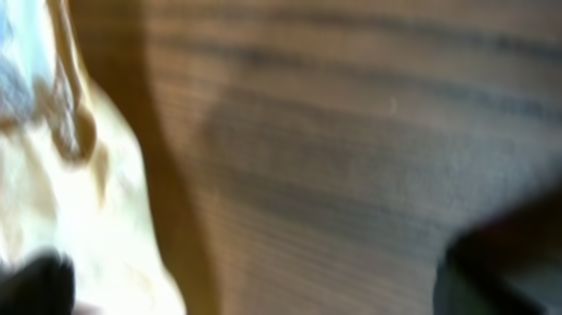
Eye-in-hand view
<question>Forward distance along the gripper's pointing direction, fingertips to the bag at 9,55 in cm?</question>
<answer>I'd say 4 cm.</answer>
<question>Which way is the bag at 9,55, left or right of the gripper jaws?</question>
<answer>I'm going with left.</answer>
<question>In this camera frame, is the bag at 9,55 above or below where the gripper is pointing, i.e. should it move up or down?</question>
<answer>Direction: up.</answer>
